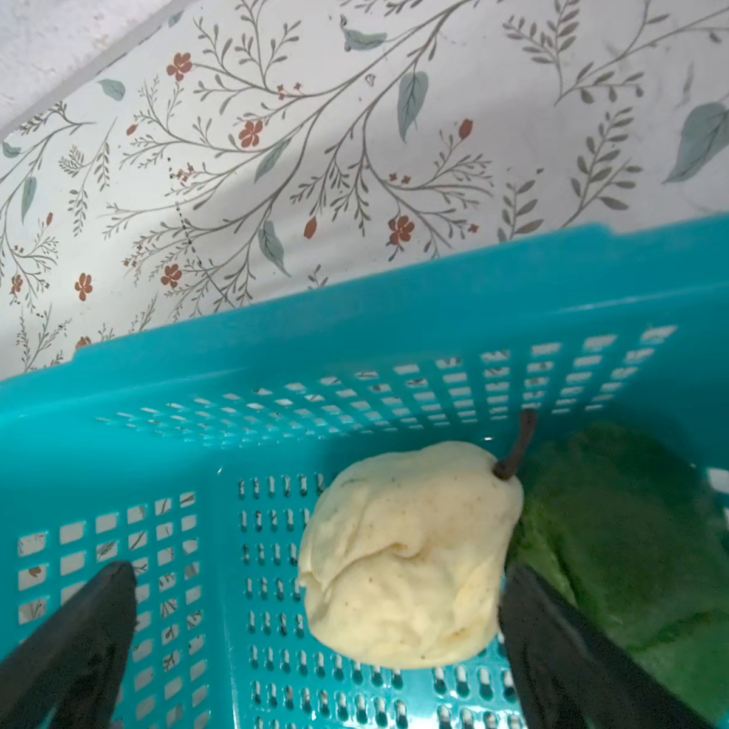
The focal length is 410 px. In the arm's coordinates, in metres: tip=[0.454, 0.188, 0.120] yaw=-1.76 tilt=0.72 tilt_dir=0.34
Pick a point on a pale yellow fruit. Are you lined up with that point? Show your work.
Pale yellow fruit: at (410, 554)
Where the gripper would land if it went straight down: (360, 545)
Error right in the picture ≈ 0.015 m
Error up in the picture ≈ -0.001 m
Picture right, in the arm's axes = (cos(yaw), sin(yaw)) = (cos(-1.76), sin(-1.76)) = (-0.188, -0.982)
Picture up, in the arm's axes = (-sin(yaw), cos(yaw)) = (0.982, -0.188)
Move = error right · picture right + error up · picture up = 0.015 · (-0.188, -0.982) + (-0.001) · (0.982, -0.188) = (-0.004, -0.015) m
Goal = tip + move = (0.454, 0.188) + (-0.004, -0.015) = (0.450, 0.173) m
Distance to move = √((-0.004)² + (-0.015)²) = 0.016 m
Lined up (within 0.02 m)? 0.016 < 0.02, so yes
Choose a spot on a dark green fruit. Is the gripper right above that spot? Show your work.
Dark green fruit: at (626, 548)
Where the gripper would land if it went straight down: (360, 545)
Error right in the picture ≈ 0.069 m
Error up in the picture ≈ 0.004 m
Picture right, in the arm's axes = (cos(yaw), sin(yaw)) = (cos(-1.76), sin(-1.76)) = (-0.188, -0.982)
Picture up, in the arm's axes = (-sin(yaw), cos(yaw)) = (0.982, -0.188)
Move = error right · picture right + error up · picture up = 0.069 · (-0.188, -0.982) + 0.004 · (0.982, -0.188) = (-0.009, -0.069) m
Goal = tip + move = (0.454, 0.188) + (-0.009, -0.069) = (0.445, 0.119) m
Distance to move = √((-0.009)² + (-0.069)²) = 0.070 m
Lined up (within 0.02 m)? 0.070 ≥ 0.02, so no
